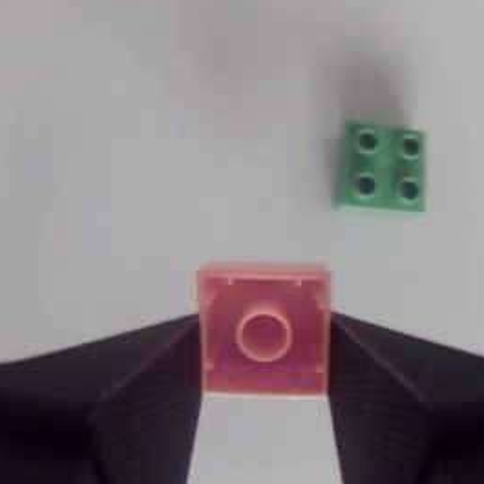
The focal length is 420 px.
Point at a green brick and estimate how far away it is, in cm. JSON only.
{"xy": [382, 152], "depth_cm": 14.6}
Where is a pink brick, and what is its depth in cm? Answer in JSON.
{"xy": [263, 300], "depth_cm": 9.5}
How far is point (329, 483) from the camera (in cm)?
15.1
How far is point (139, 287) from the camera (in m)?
0.163
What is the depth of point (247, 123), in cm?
16.9
